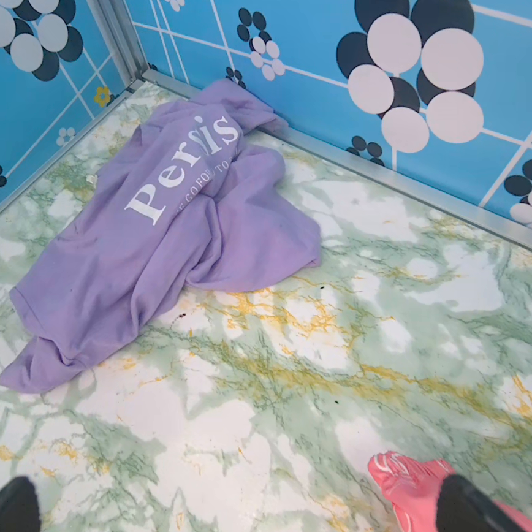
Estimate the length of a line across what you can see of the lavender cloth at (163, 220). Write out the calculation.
Physical size ≈ 32.9 cm
Endpoints: (10, 292), (283, 164)
Size in pixels = √((283 − 10)² + (292 − 164)²) = 302 px
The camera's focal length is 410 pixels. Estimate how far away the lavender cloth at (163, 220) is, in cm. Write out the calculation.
Depth = focal length × physical size ÷ size in pixels = 410 × 32.9 ÷ 302 = 44.7 cm
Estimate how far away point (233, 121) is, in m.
0.505
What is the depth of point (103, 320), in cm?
42.1
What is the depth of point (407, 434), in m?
0.346
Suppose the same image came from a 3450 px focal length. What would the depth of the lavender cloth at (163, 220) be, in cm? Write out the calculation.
Depth = focal length × physical size ÷ size in pixels = 3450 × 32.9 ÷ 302 = 375.8 cm
